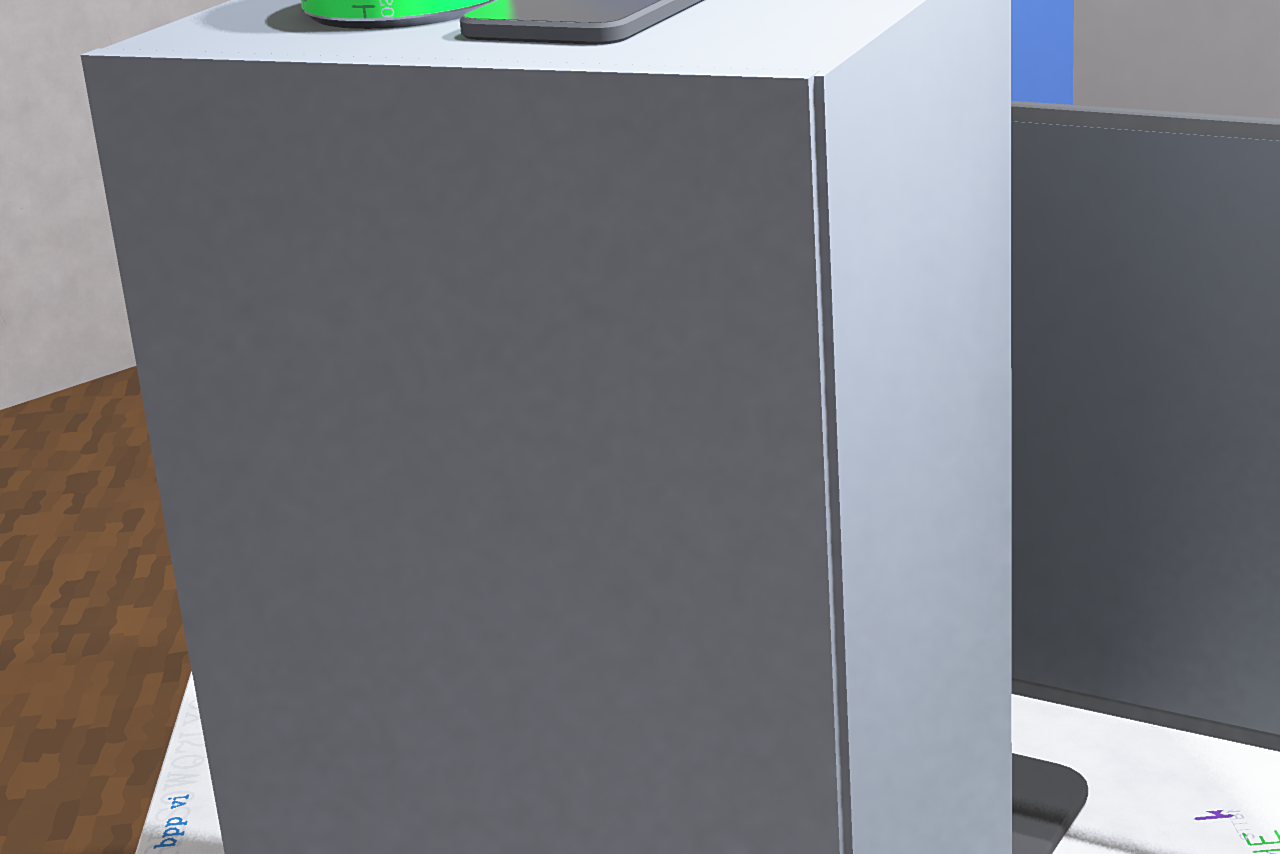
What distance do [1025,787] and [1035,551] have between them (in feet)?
0.67

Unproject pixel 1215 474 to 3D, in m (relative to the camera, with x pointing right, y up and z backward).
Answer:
(0.305, -0.025, -1.088)

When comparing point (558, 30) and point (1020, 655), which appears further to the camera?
point (1020, 655)

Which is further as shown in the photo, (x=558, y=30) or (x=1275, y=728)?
(x=1275, y=728)

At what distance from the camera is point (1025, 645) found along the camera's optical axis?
3.903ft

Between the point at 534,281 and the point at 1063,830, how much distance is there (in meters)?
0.65

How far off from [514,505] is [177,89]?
20.8 cm

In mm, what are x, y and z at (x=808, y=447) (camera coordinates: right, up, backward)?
(61, -7, -746)

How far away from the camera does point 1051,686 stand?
3.910 ft

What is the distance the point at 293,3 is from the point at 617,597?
294mm

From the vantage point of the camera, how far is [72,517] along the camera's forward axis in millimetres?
3373

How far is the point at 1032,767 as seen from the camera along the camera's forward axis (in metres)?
1.31

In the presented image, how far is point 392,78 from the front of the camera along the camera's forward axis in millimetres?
756

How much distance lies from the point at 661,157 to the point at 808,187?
55 millimetres

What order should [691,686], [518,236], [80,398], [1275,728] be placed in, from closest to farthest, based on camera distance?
[518,236]
[691,686]
[1275,728]
[80,398]

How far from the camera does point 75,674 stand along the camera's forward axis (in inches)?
113.47

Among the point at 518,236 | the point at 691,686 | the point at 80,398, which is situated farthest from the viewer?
the point at 80,398

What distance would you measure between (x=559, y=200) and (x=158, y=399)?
0.724ft

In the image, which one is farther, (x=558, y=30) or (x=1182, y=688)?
(x=1182, y=688)

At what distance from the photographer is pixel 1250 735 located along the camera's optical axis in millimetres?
1137

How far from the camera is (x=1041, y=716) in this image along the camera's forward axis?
4.551 feet

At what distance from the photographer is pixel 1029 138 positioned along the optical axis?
3.513ft

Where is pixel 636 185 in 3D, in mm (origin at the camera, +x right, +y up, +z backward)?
(-1, 86, -733)
